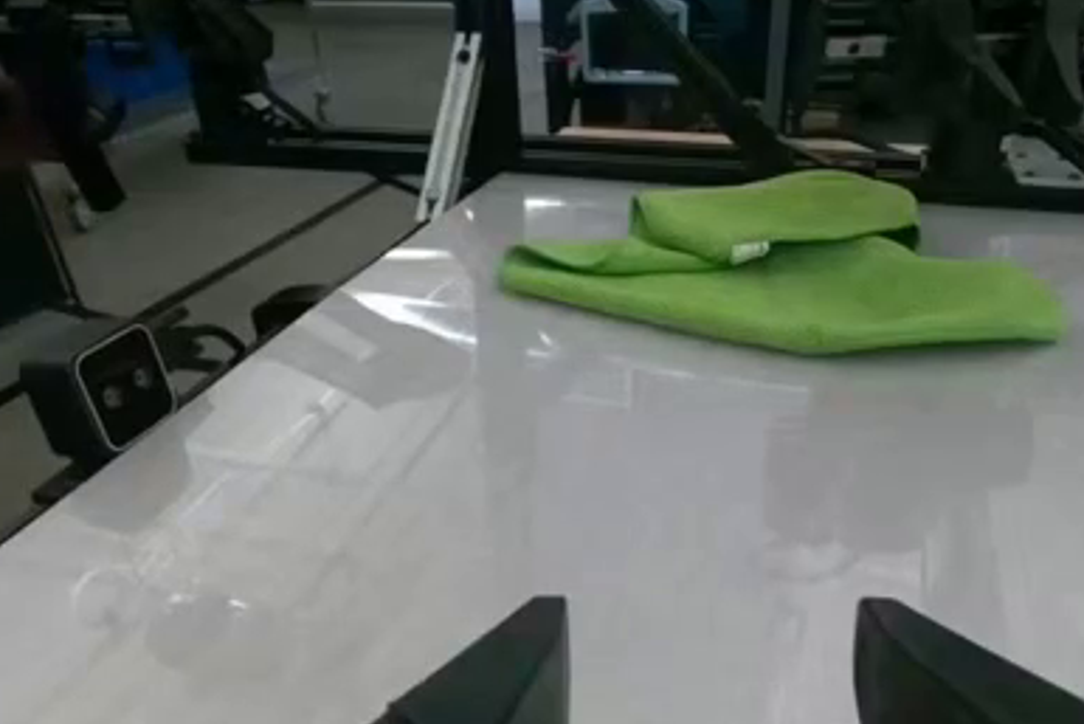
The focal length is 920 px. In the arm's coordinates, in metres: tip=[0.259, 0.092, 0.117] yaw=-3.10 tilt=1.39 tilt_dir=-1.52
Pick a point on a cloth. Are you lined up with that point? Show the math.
Cloth: pixel (775, 263)
Where the gripper would land if lowered vertically: below the image
Offset right in the image ≈ 0.065 m
Offset up in the image ≈ 0.417 m
Image right, in the arm's axes = (cos(yaw), sin(yaw)) = (cos(-3.10), sin(-3.10)) = (-0.999, -0.042)
Image up, in the arm's axes = (-sin(yaw), cos(yaw)) = (0.042, -0.999)
Move = offset right × image right + offset up × image up = 0.065 × (-0.999, -0.042) + 0.417 × (0.042, -0.999) = (-0.047, -0.419) m
New position = tip + move = (0.259, 0.092) + (-0.047, -0.419) = (0.212, -0.327) m
Distance to move = √((-0.047)² + (-0.419)²) = 0.422 m
Lined up (within 0.02 m)? 0.422 ≥ 0.02, so no
